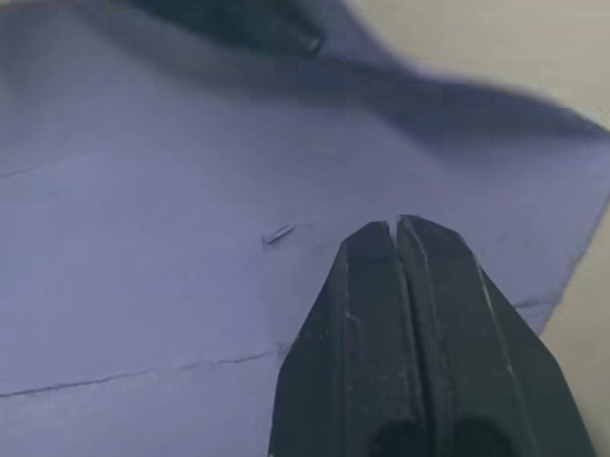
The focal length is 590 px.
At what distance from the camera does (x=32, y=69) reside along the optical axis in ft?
0.428

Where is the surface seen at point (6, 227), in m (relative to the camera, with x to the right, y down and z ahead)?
(-0.057, -0.001, 0.116)

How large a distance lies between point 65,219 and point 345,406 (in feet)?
0.254

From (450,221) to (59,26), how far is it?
99mm

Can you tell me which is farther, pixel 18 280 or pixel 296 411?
pixel 18 280

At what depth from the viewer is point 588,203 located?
0.101 meters

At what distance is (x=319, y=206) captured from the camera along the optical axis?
10.7 centimetres

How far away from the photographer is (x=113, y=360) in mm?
99

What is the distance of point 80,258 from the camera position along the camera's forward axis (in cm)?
11.1

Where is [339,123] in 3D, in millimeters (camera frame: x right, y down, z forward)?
(7, -21, 115)

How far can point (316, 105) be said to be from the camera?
0.117m

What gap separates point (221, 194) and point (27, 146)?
4.4 centimetres

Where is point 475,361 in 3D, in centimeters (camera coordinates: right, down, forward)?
(1.8, 1.4, 6.2)

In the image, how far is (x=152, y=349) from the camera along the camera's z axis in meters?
0.100

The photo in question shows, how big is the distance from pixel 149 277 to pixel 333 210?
1.36 inches

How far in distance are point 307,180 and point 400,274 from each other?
1.64 inches

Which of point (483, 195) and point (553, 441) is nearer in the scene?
point (553, 441)

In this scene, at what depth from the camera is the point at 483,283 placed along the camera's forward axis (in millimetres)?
72

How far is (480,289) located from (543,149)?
0.162 ft

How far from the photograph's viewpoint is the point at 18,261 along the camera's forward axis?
112 millimetres

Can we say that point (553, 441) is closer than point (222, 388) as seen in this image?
Yes
